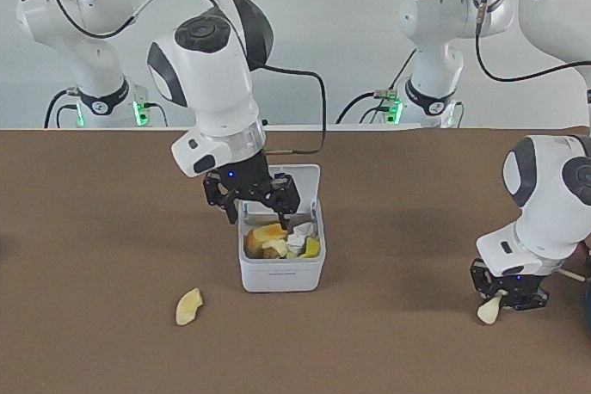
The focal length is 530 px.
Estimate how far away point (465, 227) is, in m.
1.084
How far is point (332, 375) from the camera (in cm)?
90.0
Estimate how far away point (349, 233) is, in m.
1.073
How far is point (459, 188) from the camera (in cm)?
114.0
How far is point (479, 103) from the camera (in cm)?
203.7
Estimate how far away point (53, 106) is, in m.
1.438
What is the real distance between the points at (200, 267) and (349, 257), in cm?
29.2
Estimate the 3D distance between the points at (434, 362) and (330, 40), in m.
1.238
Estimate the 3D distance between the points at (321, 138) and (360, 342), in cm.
51.7
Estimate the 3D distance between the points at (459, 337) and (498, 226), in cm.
27.6
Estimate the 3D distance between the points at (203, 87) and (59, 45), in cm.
65.2
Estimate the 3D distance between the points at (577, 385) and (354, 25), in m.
1.295
